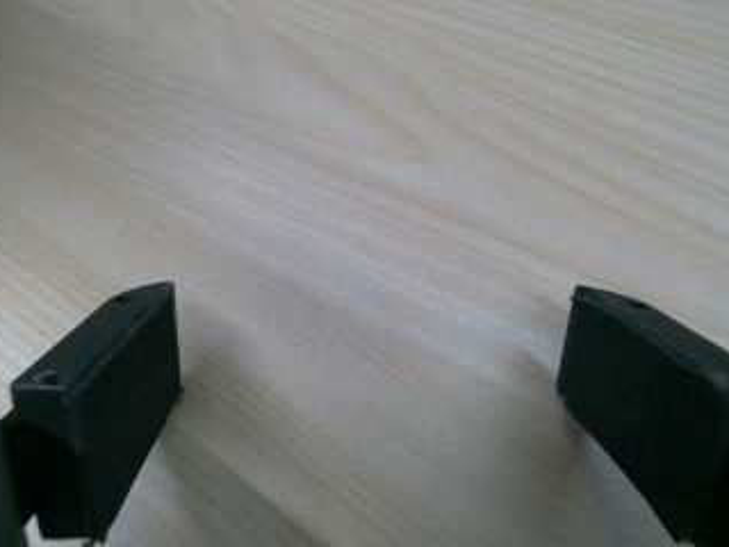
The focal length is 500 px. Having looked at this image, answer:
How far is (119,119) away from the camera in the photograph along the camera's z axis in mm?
134

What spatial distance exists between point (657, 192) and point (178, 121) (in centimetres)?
13.0

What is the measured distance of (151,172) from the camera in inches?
4.96

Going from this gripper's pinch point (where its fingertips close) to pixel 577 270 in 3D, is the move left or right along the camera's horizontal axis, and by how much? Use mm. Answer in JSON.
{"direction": "right", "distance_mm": 51}

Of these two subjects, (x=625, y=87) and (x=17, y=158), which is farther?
(x=625, y=87)

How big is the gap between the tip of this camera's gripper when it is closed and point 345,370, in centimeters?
1.7

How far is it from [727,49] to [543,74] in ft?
0.20

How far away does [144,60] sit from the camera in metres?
0.15

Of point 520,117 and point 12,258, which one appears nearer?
point 12,258

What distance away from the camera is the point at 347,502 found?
92 millimetres

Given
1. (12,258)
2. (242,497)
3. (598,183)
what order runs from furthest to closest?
(598,183)
(12,258)
(242,497)

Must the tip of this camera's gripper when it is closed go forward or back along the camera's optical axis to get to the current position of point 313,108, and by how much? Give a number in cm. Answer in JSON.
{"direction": "forward", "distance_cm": 2.9}

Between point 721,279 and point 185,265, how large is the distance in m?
0.12

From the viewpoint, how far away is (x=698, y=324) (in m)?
0.12

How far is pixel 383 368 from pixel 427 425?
0.56 inches

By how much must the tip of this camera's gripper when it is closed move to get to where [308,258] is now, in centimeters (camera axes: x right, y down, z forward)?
(-1.2, -1.0, 0.4)

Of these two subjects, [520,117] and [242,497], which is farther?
[520,117]

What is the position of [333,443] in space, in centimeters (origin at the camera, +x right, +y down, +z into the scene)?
(-0.6, 3.3, 9.6)

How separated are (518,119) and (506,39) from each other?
36 millimetres

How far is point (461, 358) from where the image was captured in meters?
0.11

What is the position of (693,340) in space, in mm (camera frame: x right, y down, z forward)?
(46, 10, 74)

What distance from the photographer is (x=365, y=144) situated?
0.445 ft

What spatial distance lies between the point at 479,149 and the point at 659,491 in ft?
0.30

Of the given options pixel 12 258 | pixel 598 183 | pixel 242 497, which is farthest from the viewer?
pixel 598 183

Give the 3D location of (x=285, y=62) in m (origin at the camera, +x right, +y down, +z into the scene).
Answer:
(-0.024, -0.065, 0.150)

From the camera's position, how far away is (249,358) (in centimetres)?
10.3

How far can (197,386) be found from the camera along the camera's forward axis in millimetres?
99
